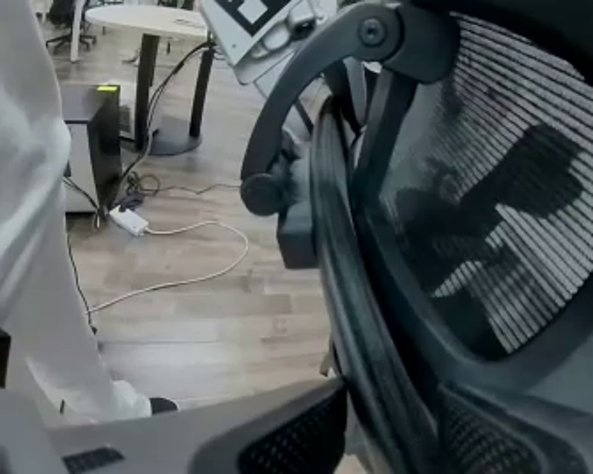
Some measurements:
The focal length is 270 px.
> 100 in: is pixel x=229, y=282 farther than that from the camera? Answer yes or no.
no
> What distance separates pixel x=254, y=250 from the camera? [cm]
approx. 139.5 cm
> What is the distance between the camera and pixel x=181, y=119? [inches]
approx. 81.3 in
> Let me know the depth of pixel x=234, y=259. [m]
approx. 1.322 m
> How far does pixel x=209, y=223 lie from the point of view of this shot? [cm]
approx. 143.7 cm
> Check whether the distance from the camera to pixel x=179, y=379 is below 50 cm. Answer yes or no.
no
